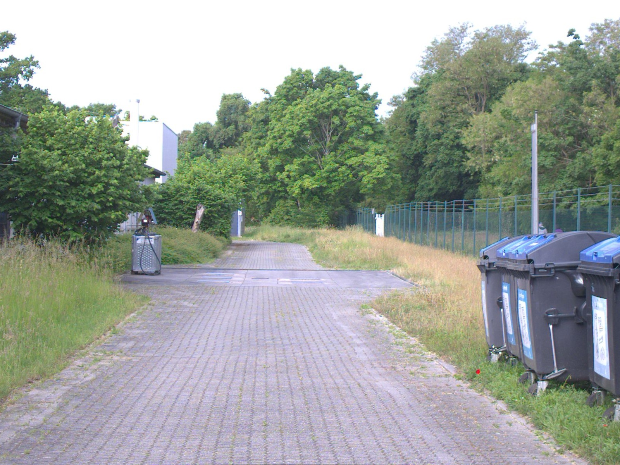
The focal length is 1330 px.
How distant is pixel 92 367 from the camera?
14.5 m

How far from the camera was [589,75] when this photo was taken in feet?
258

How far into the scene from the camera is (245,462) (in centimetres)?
876

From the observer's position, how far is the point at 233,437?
9807mm

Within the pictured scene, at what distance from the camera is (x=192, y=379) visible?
1364 centimetres

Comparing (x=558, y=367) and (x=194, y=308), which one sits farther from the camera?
(x=194, y=308)

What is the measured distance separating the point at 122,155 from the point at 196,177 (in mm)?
41753

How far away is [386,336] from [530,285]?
8.16 metres

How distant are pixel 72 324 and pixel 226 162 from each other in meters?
58.7

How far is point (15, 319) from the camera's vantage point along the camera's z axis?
15.8 m

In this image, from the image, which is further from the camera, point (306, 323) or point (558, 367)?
point (306, 323)

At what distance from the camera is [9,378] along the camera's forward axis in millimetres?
11805

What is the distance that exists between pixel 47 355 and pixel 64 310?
3.40 meters

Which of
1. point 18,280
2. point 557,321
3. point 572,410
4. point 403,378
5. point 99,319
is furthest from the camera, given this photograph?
point 99,319

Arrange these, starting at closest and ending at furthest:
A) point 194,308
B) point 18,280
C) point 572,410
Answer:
1. point 572,410
2. point 18,280
3. point 194,308

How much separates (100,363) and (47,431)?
17.0 ft

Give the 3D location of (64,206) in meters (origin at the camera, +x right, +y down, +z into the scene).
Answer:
(-5.68, -0.60, 30.71)

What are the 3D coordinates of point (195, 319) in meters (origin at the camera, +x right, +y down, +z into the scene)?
(-1.91, 1.44, 22.06)

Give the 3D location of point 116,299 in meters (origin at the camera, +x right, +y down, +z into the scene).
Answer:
(-3.39, 1.16, 23.21)

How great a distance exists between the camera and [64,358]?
1417 centimetres

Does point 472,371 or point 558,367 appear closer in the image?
point 558,367

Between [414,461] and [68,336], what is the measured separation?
7.58 metres

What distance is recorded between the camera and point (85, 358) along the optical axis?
15.3 metres
